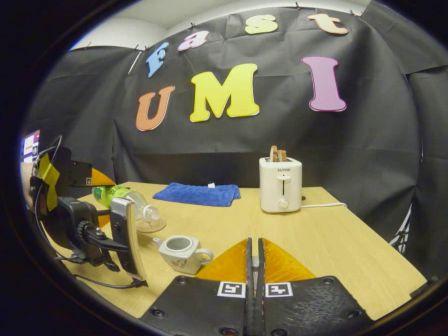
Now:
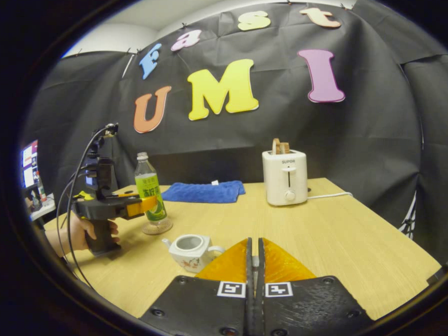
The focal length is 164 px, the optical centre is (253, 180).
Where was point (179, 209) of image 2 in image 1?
[173, 209]
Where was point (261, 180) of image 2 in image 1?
[257, 186]
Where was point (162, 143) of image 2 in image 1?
[162, 142]
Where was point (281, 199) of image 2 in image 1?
[274, 207]
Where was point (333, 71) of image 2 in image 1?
[336, 79]
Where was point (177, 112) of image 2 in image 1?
[179, 112]
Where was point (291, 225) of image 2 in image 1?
[282, 233]
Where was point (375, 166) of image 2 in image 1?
[372, 177]
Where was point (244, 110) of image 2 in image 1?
[245, 115]
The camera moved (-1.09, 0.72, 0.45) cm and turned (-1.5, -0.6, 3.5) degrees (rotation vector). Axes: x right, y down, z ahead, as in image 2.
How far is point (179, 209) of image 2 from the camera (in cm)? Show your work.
Same point in image 1: (173, 209)
Lens distortion: too large to triangulate
Depth ~ 50.5 cm
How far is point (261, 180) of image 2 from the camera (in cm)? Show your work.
Same point in image 1: (257, 186)
Lens distortion: small
Without the rotation = (257, 186) rotated by (1.5, 0.6, -3.5) degrees = (259, 181)
Shift in x = 259 - 261 = -2 px, too small to triangulate
Depth ~ 75.1 cm
